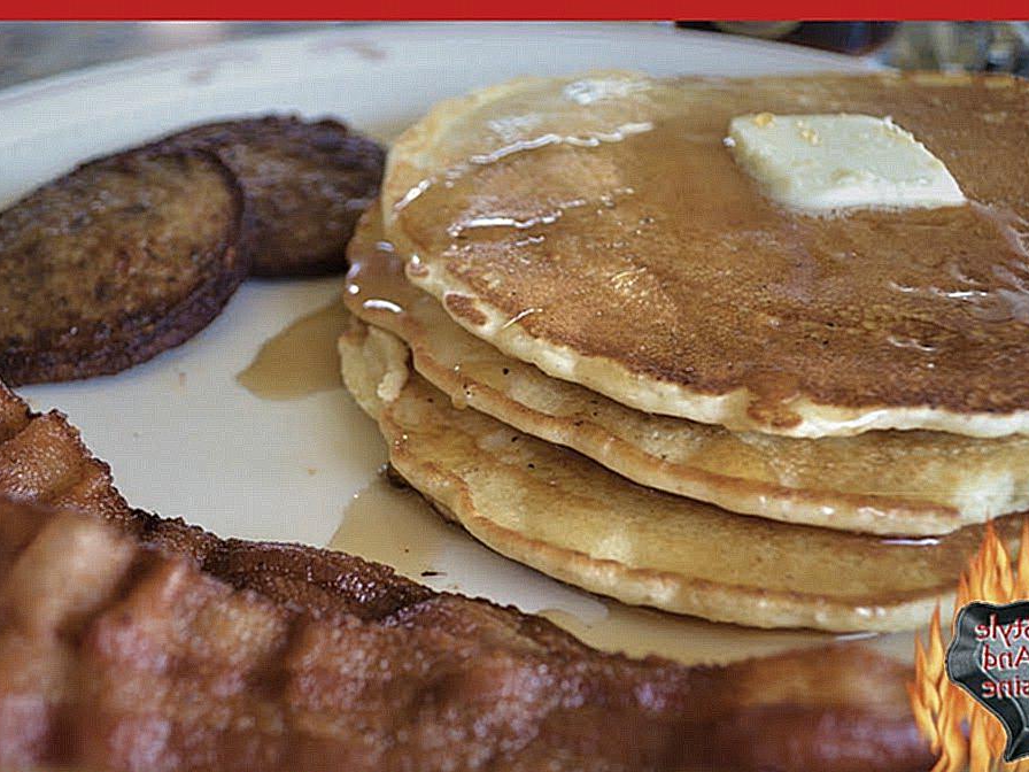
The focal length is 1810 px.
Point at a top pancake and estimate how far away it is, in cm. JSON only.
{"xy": [794, 291], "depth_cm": 26.1}
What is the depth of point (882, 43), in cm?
42.0
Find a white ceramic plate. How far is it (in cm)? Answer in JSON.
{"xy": [211, 415], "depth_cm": 28.5}
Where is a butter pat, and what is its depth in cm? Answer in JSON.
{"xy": [838, 162], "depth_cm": 28.5}
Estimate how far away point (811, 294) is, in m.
0.260
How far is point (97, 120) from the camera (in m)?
0.356
